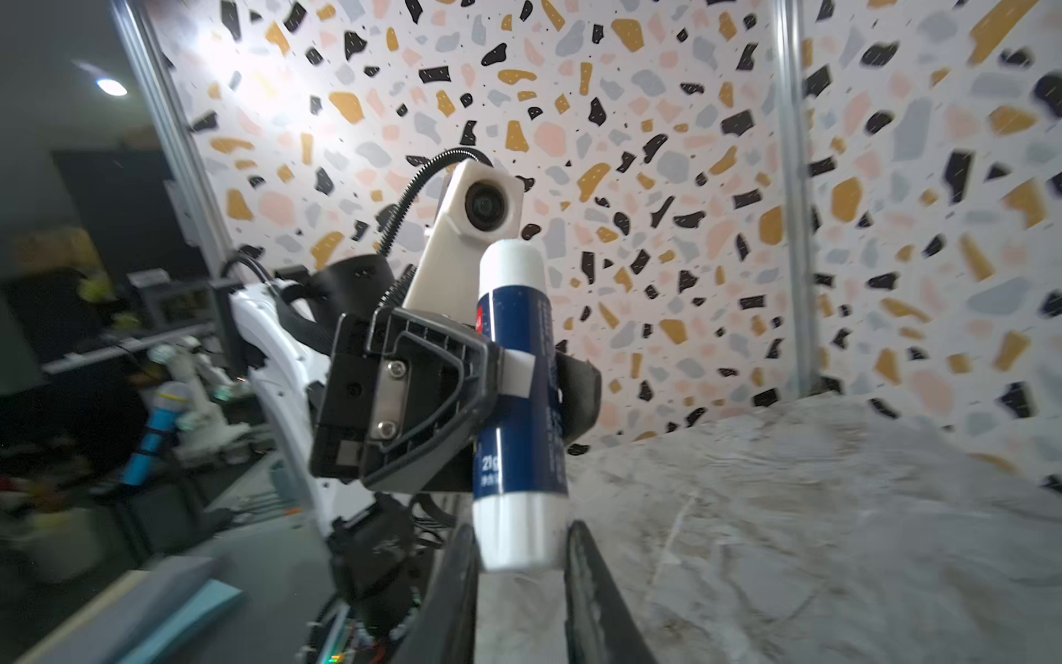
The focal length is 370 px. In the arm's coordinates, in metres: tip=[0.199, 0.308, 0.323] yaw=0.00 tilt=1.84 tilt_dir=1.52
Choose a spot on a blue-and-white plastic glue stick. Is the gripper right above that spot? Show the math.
Blue-and-white plastic glue stick: at (521, 482)
Spot straight below the gripper: (518, 541)
Gap right in the picture ≈ 0.004 m
Gap up in the picture ≈ -0.001 m
Picture right, in the arm's axes = (cos(yaw), sin(yaw)) = (cos(0.00), sin(0.00)) = (1.000, 0.000)
Picture up, in the arm's axes = (-sin(yaw), cos(yaw)) = (0.000, 1.000)
Move = gap right * picture right + gap up * picture up = 0.004 * (1.000, 0.000) + (-0.001) * (0.000, 1.000) = (0.004, -0.001) m
Goal = tip + move = (0.199, 0.308) + (0.004, -0.001) = (0.203, 0.307) m
Distance to move = sqrt(0.004^2 + (-0.001)^2) = 0.004 m
Lined up (within 0.02 m)? 0.004 < 0.02, so yes
